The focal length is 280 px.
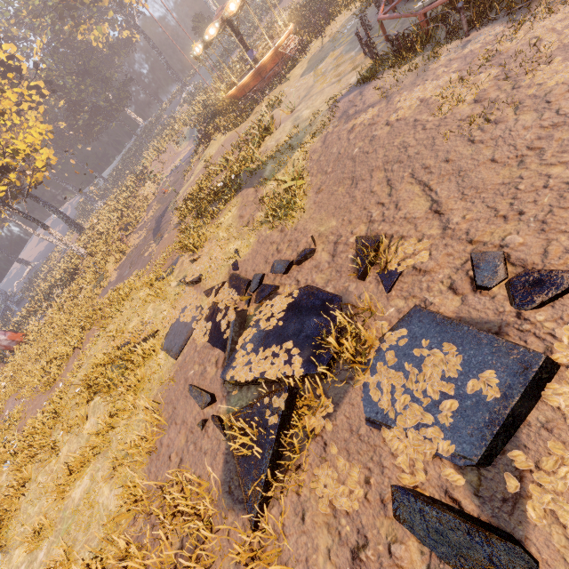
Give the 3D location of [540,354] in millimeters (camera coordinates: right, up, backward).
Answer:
(2559, -696, -2838)

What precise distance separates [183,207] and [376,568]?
15.8 m

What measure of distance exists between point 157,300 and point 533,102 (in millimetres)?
11043

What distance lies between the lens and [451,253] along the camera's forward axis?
4.34 m

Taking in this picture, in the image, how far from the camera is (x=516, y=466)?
2.66m

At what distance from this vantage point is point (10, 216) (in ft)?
182

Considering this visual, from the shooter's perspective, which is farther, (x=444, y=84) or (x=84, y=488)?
(x=84, y=488)

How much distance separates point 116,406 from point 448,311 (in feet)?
28.6

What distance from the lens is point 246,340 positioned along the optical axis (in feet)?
19.3

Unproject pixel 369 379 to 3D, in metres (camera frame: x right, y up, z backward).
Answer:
(1.20, -1.34, -4.02)

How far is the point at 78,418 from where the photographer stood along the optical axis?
29.5 ft

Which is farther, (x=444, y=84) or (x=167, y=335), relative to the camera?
(x=167, y=335)

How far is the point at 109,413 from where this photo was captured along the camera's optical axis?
7977 mm

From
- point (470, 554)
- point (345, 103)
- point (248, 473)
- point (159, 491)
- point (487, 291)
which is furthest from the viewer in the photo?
point (345, 103)

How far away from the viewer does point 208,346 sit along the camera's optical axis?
716cm

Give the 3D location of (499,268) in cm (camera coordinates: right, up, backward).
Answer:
(273, 20, -361)

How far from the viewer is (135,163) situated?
56531 mm

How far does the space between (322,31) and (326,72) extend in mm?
8750

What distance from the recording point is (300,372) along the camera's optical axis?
4.62 metres

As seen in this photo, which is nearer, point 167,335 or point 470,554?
point 470,554

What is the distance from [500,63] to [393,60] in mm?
4386

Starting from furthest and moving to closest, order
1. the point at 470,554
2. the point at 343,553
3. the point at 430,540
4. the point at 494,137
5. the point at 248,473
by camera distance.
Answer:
the point at 494,137 → the point at 248,473 → the point at 343,553 → the point at 430,540 → the point at 470,554

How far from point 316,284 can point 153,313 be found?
685 cm
